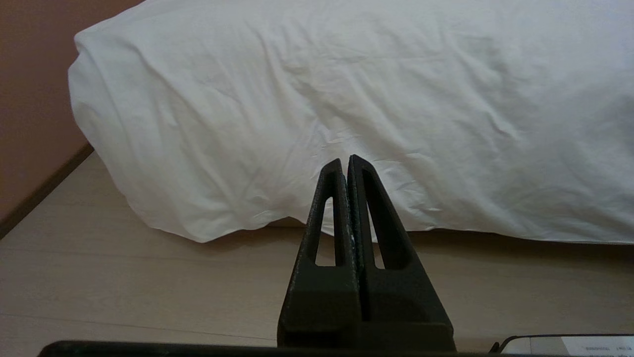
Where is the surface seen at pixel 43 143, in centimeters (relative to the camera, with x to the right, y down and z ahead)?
(-103.3, -14.3, 120.5)

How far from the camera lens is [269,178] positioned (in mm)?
647

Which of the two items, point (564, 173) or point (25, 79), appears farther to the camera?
point (25, 79)

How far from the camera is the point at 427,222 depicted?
66.1 cm

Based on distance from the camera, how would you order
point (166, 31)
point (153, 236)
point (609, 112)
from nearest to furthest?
1. point (609, 112)
2. point (166, 31)
3. point (153, 236)

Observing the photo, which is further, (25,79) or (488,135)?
(25,79)

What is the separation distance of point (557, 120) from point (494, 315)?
0.459 m

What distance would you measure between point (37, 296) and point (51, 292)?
0.036 meters

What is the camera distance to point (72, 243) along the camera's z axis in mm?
1024

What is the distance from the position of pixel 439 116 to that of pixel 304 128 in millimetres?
237

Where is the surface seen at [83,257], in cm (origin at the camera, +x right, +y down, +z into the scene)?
(-71.6, 23.1, 97.8)

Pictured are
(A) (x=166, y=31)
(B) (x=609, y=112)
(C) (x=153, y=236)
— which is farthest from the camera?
(C) (x=153, y=236)

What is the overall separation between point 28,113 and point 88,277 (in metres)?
0.688

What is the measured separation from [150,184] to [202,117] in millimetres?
241

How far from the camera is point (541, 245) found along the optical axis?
2.751 ft

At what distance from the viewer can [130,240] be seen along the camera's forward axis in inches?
39.68

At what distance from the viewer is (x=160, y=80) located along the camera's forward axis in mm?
631

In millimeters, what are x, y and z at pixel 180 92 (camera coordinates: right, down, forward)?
(-265, -170, 620)

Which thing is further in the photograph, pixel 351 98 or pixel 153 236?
pixel 153 236

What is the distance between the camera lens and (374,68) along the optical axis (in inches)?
21.57

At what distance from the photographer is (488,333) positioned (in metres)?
0.706

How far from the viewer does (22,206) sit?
113.5 cm

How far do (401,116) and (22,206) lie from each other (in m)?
1.335
